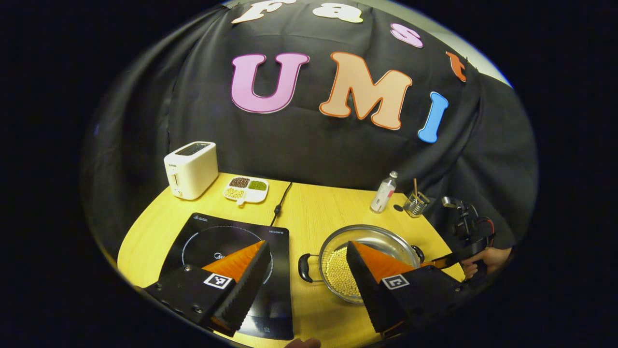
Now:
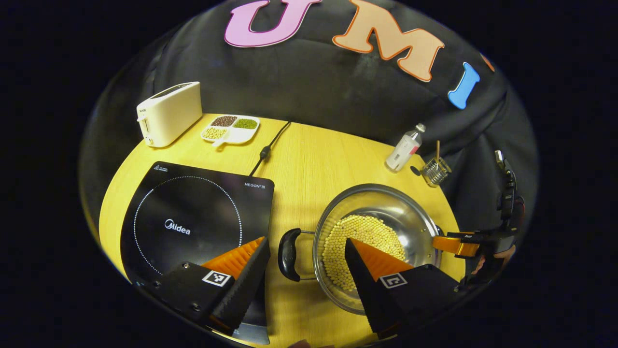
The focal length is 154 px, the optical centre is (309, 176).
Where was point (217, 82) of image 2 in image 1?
[229, 144]
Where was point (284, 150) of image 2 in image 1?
[290, 207]
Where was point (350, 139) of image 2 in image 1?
[340, 191]
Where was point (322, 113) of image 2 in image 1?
[316, 173]
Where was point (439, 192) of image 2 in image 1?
[423, 220]
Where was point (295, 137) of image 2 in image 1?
[297, 196]
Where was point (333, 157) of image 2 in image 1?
[328, 208]
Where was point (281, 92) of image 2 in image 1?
[282, 157]
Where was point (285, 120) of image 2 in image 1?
[287, 181]
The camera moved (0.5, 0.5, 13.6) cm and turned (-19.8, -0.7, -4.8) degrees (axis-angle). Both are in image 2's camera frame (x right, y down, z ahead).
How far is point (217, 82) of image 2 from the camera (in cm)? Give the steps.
Same point in image 1: (229, 144)
Lens distortion: too large to triangulate
Estimated depth ≈ 37.3 cm
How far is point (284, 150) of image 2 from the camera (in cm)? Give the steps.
Same point in image 1: (290, 207)
Lens distortion: small
Corrected for the turn = (290, 207) rotated by (19.8, 0.7, 4.8) degrees = (292, 152)
Shift in x = 292 − 284 = 8 px, too small to triangulate
Estimated depth ≈ 39.0 cm
